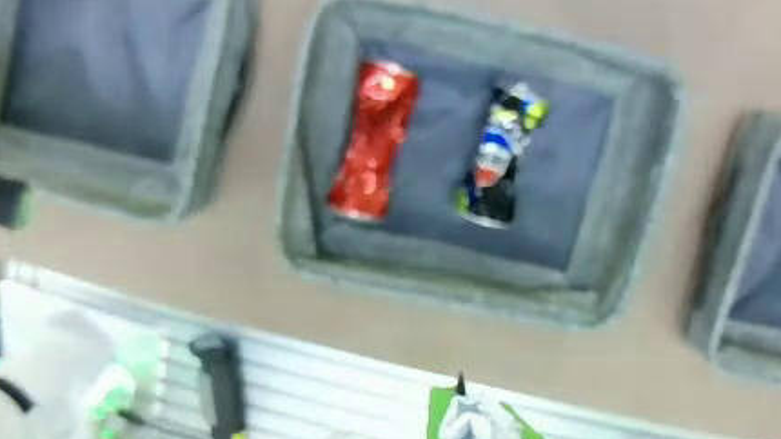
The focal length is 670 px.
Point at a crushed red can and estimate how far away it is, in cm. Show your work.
Pixel: (387, 86)
Opposite edges: (354, 216), (393, 61)
Apparent span = sqrt((393 - 354)^2 + (216 - 61)^2) = 160 px
Physical span: about 12.4 cm
Distance = focal length * physical span / apparent span = 670 * 12.4 / 160 = 51.9 cm
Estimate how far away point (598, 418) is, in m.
0.785
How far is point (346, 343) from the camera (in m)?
0.607
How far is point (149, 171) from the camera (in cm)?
55.8
